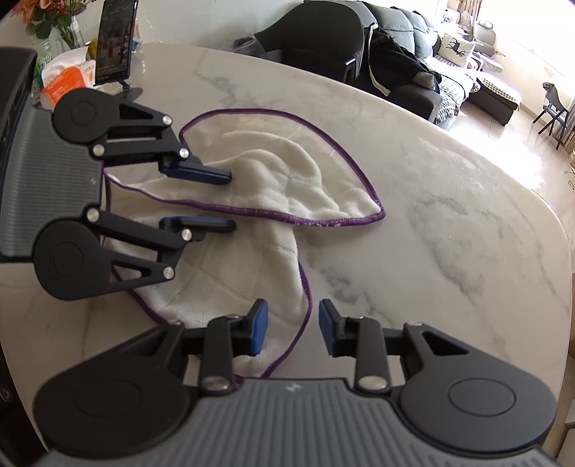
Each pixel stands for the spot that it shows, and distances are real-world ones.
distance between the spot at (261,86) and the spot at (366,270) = 33 cm
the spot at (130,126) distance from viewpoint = 14 cm
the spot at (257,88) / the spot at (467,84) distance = 245 cm
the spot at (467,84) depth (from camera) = 176 cm
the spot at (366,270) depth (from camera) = 20 cm
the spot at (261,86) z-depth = 37 cm
